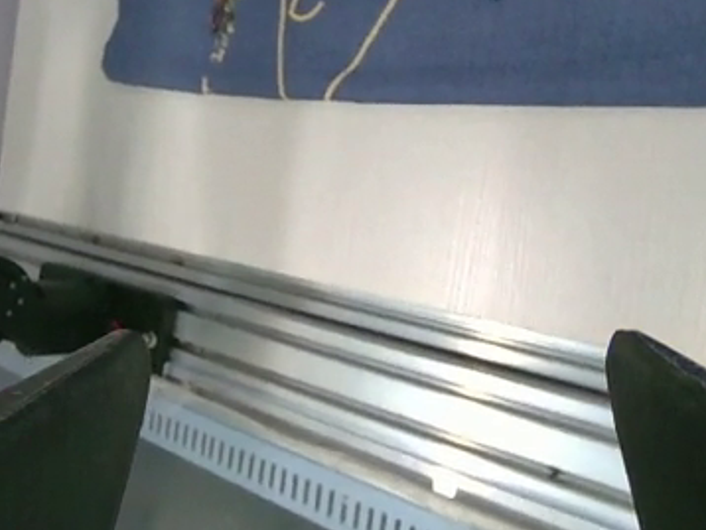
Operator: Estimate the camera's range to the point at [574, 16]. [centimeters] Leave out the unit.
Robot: 40.6
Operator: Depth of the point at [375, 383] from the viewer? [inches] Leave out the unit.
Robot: 19.4
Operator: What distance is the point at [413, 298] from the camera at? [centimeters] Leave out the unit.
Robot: 47.7
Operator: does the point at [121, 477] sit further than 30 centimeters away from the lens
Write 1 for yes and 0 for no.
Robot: 0
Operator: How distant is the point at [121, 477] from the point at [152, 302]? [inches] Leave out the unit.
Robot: 20.0
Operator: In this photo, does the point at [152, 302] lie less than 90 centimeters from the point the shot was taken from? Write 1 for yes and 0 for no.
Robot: 1
